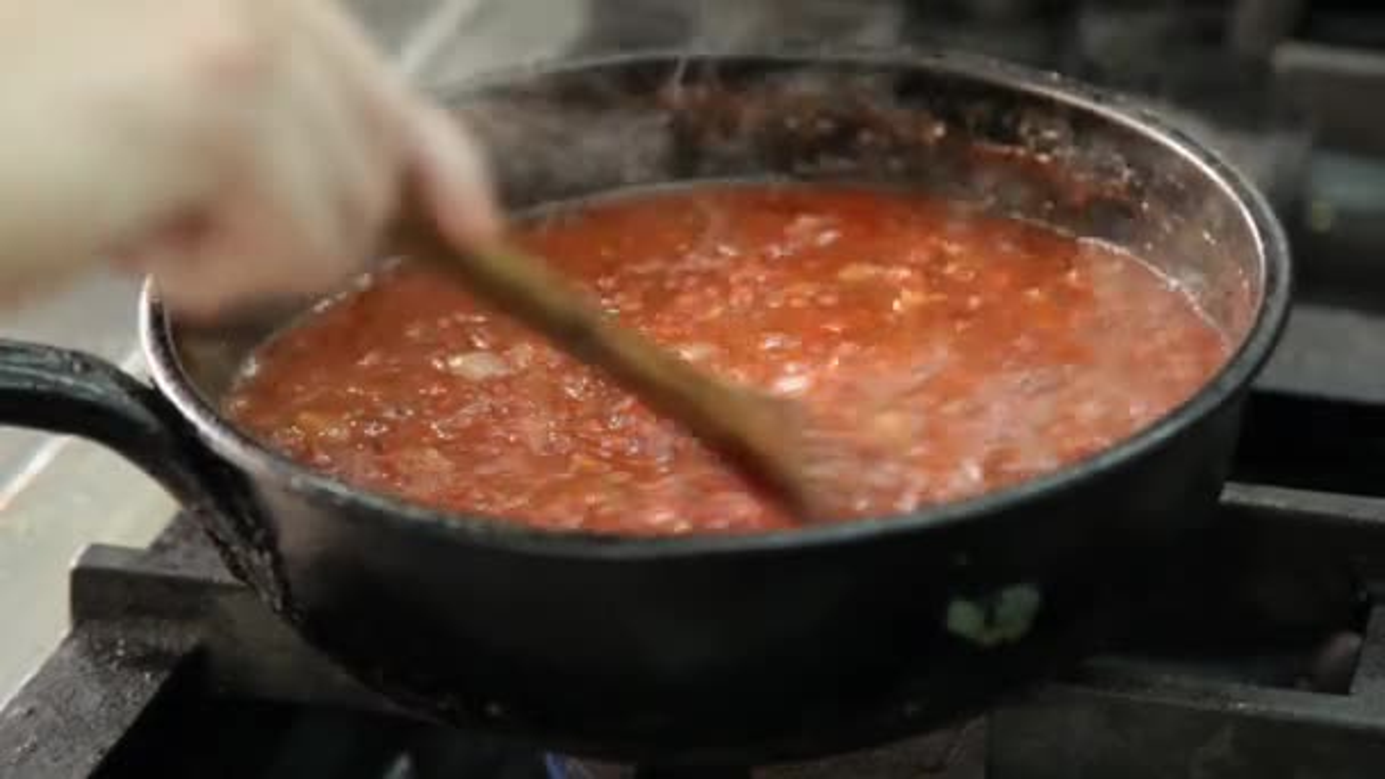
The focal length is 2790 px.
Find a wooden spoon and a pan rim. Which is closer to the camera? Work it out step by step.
Wooden spoon: pixel (641, 367), depth ≈ 69.6 cm
Pan rim: pixel (823, 531), depth ≈ 62.3 cm
Comparison: 62.3 < 69.6
Closer to the camera: pan rim
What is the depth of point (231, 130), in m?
0.579
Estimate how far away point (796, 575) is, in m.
0.630
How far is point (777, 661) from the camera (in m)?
0.648
